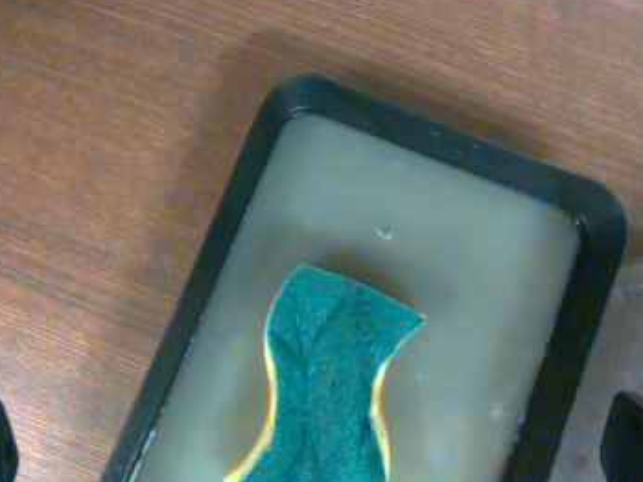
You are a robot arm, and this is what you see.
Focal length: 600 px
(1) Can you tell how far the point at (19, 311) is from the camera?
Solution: 31.8 centimetres
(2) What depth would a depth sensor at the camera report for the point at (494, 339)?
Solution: 31.6 centimetres
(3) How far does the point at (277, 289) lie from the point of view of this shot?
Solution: 31.8 centimetres
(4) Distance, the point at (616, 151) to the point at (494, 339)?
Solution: 12.8 centimetres
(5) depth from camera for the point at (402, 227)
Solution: 32.3 centimetres
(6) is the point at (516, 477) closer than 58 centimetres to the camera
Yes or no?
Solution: yes
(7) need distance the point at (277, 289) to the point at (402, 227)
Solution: 7.5 centimetres
